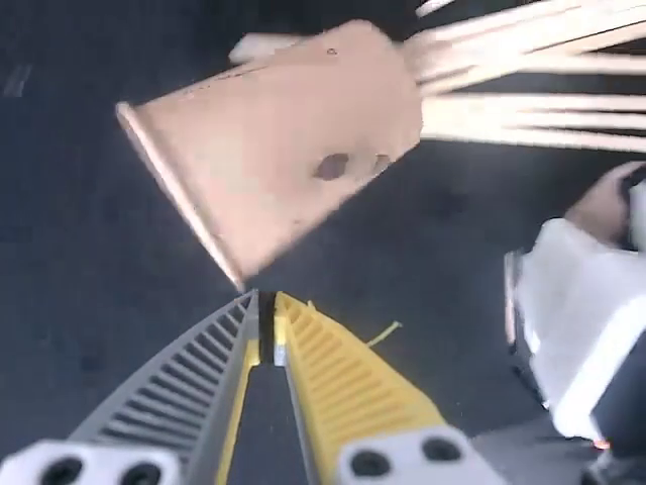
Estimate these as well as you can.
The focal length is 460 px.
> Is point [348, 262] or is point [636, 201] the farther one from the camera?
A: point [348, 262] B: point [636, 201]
A
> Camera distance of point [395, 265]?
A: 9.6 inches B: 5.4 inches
A
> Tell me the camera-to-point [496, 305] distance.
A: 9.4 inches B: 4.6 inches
A
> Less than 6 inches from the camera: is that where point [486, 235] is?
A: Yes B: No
B
